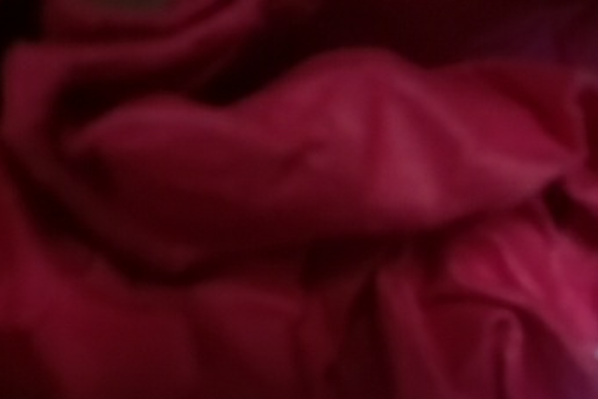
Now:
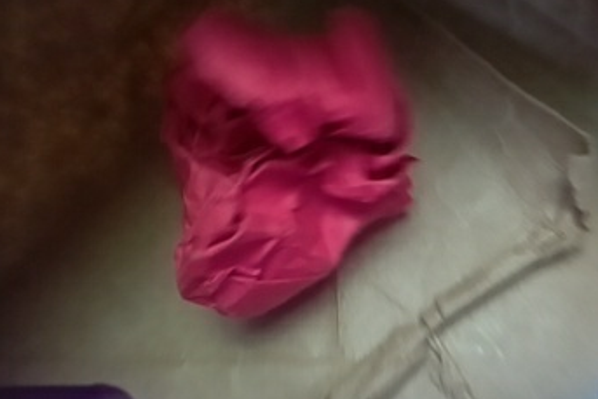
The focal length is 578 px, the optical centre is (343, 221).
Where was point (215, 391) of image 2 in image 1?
out of view
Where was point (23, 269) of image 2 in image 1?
out of view
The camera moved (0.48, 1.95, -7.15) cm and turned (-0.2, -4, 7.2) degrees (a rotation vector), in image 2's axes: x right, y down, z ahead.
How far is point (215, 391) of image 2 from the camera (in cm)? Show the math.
In image 1: out of view, so can't triangulate
Depth by eye ≈ 12.6 cm
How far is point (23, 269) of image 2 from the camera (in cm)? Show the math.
In image 1: out of view, so can't triangulate
Depth by eye ≈ 14.2 cm
